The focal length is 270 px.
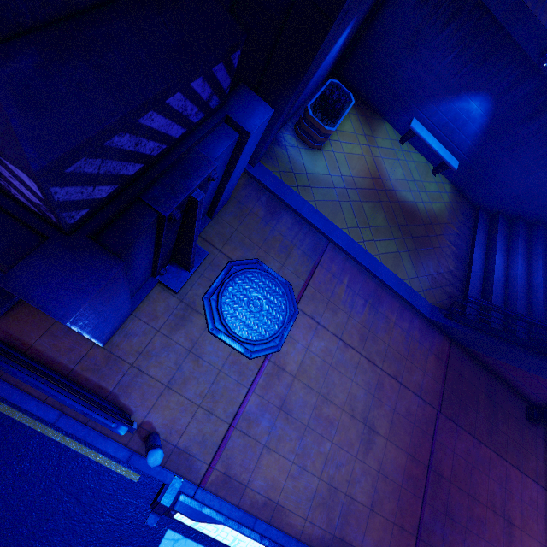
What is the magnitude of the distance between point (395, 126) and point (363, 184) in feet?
12.4

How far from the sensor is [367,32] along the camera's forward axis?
8859 mm

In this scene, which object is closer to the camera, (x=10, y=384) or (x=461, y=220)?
(x=10, y=384)

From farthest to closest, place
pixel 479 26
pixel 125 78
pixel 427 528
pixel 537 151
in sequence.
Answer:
pixel 537 151 > pixel 479 26 > pixel 427 528 > pixel 125 78

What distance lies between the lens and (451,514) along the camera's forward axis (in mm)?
6543

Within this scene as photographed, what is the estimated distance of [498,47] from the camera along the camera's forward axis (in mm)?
7809

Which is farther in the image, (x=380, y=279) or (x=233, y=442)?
(x=380, y=279)

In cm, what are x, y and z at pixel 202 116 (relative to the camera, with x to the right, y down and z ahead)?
(-89, -199, 347)

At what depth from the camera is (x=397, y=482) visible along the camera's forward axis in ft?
20.4

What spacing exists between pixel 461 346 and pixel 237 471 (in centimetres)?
760

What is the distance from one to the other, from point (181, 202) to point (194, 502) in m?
4.83

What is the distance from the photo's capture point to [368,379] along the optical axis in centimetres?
673

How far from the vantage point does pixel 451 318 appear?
8008mm

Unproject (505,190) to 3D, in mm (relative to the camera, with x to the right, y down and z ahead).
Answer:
(8922, -3204, 10516)

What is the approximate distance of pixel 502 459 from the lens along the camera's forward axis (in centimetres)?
780

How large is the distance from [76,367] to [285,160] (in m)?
6.72

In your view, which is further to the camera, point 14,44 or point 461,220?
point 461,220

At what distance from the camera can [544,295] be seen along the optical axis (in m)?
8.98

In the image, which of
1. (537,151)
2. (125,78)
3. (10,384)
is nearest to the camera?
(125,78)

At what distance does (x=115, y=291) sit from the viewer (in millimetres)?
3086

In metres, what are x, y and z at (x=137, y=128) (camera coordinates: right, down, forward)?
(-1.19, -1.27, 2.40)

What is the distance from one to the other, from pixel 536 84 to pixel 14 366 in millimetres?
13509

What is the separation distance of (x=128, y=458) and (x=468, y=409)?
8701 mm
